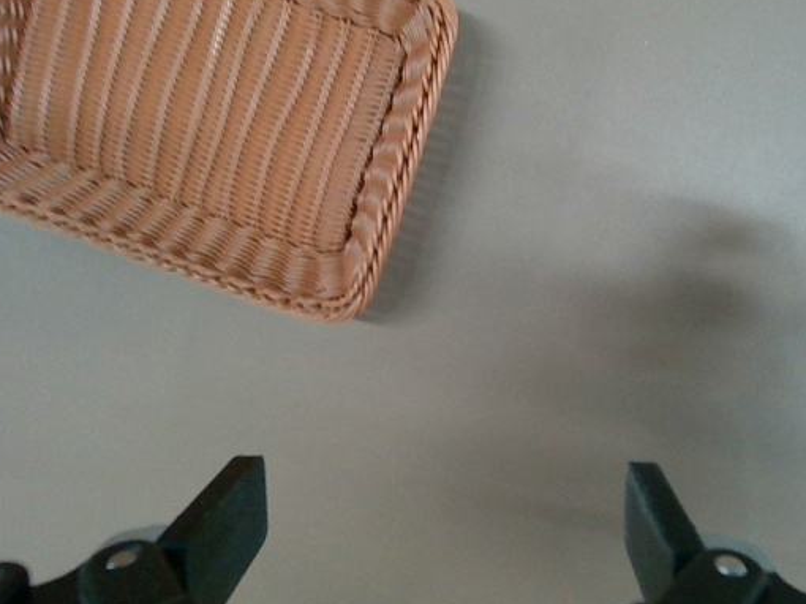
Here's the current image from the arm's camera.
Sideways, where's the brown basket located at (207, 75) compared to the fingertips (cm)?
left: 19.8 centimeters
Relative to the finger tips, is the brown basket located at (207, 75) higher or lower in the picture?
higher
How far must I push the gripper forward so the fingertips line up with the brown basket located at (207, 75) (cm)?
30.7 centimeters
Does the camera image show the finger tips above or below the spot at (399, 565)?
above
